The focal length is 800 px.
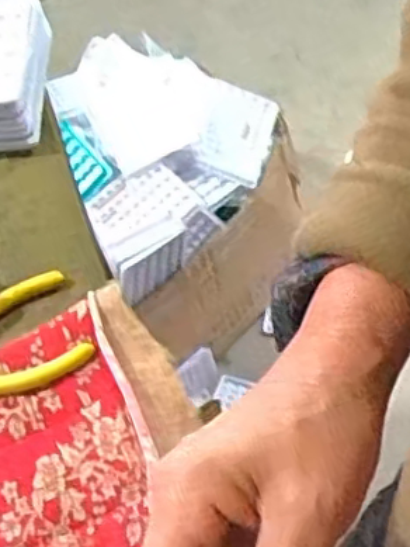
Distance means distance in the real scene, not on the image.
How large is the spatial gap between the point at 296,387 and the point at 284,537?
0.053 metres

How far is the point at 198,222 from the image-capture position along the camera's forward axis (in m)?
0.930

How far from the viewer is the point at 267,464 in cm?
25.9

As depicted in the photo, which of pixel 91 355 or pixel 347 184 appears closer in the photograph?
pixel 347 184

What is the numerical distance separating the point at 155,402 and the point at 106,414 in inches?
0.89

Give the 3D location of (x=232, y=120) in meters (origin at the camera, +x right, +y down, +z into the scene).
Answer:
(0.033, -0.177, 0.949)

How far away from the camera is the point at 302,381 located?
0.919 ft

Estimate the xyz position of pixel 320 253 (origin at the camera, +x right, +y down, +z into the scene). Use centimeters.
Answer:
(4.6, -0.7, 31.7)

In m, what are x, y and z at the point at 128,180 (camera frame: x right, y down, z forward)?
(-0.085, -0.102, 0.912)

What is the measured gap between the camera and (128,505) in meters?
0.338

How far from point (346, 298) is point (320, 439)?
58 mm

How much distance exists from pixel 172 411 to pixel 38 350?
72 mm

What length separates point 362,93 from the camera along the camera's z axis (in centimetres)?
139.8

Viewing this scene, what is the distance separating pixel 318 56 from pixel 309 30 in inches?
3.20

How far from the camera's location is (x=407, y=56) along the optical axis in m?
0.334

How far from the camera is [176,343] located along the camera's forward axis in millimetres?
1038

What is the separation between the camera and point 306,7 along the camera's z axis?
154.0cm

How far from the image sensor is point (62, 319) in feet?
1.276

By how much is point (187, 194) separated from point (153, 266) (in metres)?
0.110
